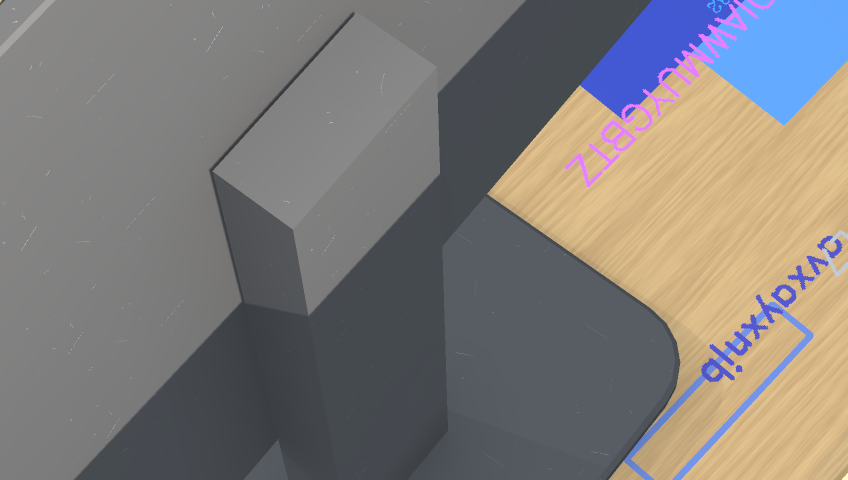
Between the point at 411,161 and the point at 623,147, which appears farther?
the point at 623,147

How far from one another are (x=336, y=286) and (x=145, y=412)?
0.07 metres

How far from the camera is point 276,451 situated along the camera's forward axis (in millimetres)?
788

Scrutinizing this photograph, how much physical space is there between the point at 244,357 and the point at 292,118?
0.401 ft

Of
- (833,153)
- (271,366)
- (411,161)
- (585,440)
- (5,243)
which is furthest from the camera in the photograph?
(833,153)

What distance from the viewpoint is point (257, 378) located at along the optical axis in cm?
66.3

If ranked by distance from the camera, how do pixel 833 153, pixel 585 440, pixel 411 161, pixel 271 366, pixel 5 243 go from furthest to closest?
1. pixel 833 153
2. pixel 585 440
3. pixel 271 366
4. pixel 411 161
5. pixel 5 243

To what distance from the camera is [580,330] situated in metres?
0.80

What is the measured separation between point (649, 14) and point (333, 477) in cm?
25.9

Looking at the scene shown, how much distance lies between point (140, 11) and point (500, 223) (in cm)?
38.0

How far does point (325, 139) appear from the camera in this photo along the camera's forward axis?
21.09 inches

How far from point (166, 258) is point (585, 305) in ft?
0.95

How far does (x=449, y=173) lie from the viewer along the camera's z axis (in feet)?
2.30

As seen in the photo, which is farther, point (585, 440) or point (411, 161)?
point (585, 440)

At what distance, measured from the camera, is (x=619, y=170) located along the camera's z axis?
2.759ft

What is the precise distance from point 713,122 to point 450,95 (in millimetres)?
218

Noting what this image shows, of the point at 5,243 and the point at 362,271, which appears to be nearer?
the point at 5,243

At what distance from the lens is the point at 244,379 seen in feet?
2.14

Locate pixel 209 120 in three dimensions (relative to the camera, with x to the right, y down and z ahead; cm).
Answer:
(-5.0, -2.8, 51.7)

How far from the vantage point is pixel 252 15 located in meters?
0.50

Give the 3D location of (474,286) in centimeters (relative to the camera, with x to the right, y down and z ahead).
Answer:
(1.8, 1.7, 81.2)

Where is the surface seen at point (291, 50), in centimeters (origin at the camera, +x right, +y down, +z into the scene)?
(-3.2, -4.5, 53.3)

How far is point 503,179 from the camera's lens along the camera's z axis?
84.0 centimetres
